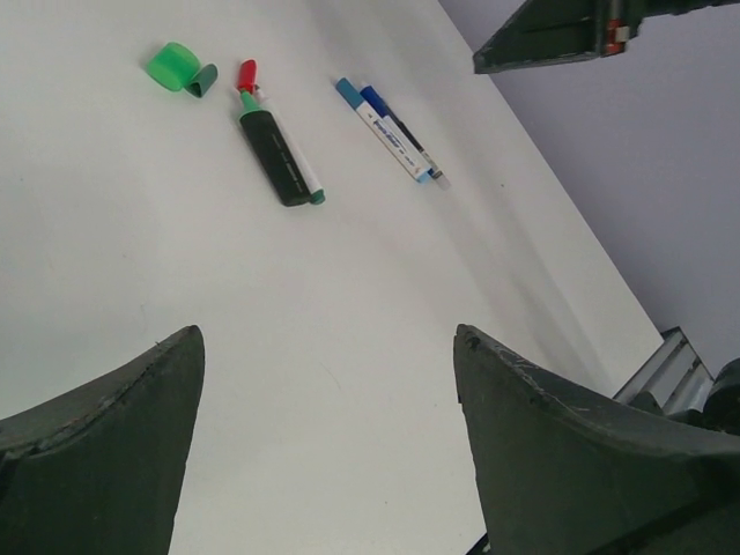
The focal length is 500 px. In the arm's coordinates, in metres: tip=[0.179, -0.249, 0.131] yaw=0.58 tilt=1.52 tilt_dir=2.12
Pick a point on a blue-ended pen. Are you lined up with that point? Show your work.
Blue-ended pen: pixel (370, 95)
Spot straight below the gripper: (182, 445)
Gap right in the picture ≈ 0.114 m
Gap up in the picture ≈ 0.345 m
Picture right, in the arm's axes = (cos(yaw), sin(yaw)) = (cos(0.58), sin(0.58)) = (0.836, 0.548)
Picture up, in the arm's axes = (-sin(yaw), cos(yaw)) = (-0.548, 0.836)
Move = gap right * picture right + gap up * picture up = 0.114 * (0.836, 0.548) + 0.345 * (-0.548, 0.836) = (-0.094, 0.351) m
Goal = tip + move = (0.179, -0.249) + (-0.094, 0.351) = (0.085, 0.102) m
Distance to move = sqrt((-0.094)^2 + 0.351^2) = 0.363 m
Lined up (within 0.02 m)? 0.363 >= 0.02, so no
